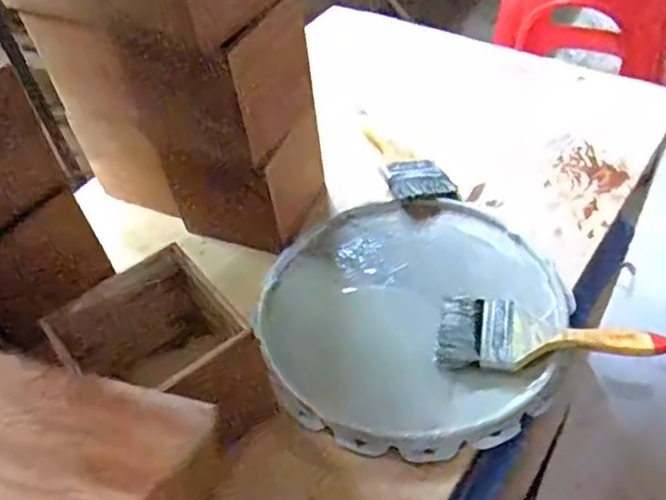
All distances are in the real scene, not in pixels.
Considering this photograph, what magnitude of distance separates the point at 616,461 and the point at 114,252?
67.3 centimetres

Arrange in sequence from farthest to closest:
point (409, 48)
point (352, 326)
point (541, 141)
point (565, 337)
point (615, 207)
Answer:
point (409, 48) → point (541, 141) → point (615, 207) → point (352, 326) → point (565, 337)

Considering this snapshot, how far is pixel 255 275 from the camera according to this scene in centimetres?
68.8

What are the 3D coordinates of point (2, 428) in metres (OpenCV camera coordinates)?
(-0.115, 0.062, 0.219)

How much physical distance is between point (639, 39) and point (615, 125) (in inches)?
19.14

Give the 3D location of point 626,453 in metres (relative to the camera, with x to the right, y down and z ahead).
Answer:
(0.380, 0.264, 0.818)

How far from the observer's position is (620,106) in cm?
78.4

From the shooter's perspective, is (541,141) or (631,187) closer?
(631,187)

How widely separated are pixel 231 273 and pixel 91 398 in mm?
462

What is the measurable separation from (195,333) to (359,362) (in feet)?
0.499

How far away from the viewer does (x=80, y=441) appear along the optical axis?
0.214 metres

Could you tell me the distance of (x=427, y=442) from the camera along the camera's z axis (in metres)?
0.534

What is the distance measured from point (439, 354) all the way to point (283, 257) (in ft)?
0.662

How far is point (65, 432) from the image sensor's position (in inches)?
8.53

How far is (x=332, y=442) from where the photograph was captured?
54.0 centimetres

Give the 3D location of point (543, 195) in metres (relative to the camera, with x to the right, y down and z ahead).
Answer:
(0.237, -0.061, 0.714)

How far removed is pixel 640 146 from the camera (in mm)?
735

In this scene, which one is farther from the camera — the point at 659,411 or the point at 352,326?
the point at 659,411

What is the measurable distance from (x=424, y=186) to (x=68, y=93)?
39.6cm

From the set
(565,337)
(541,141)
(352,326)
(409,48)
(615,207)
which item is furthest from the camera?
(409,48)

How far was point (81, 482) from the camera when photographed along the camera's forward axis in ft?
0.648

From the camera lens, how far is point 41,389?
0.239m

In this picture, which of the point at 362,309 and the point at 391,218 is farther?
the point at 391,218
